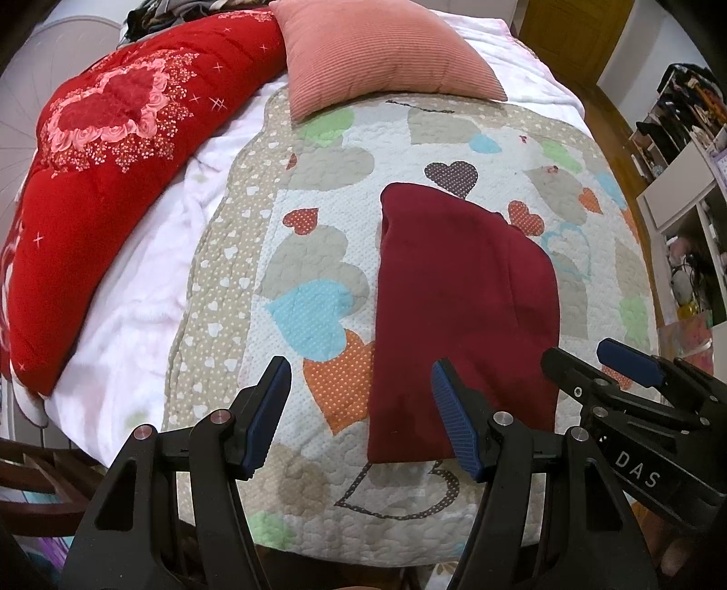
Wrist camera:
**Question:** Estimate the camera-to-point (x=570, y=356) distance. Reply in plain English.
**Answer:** Along the camera's viewing axis, point (x=570, y=356) is 0.114 m out.

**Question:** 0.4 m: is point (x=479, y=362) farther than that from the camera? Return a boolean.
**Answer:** false

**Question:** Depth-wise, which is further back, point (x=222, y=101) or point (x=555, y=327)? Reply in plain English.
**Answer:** Of the pair point (x=222, y=101) and point (x=555, y=327), the one farther out is point (x=222, y=101).

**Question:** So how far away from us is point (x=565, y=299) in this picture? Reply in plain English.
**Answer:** Point (x=565, y=299) sits 0.296 m from the camera.

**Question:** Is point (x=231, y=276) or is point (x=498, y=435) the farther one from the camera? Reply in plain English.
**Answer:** As for point (x=231, y=276) and point (x=498, y=435), the farther away is point (x=231, y=276).

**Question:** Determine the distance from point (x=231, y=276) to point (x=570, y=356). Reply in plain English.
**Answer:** The distance separating point (x=231, y=276) and point (x=570, y=356) is roughly 0.335 m.

